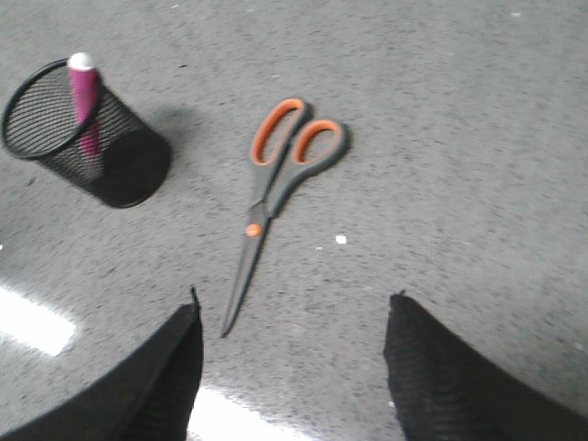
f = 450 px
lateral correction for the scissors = left
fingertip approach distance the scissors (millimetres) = 241
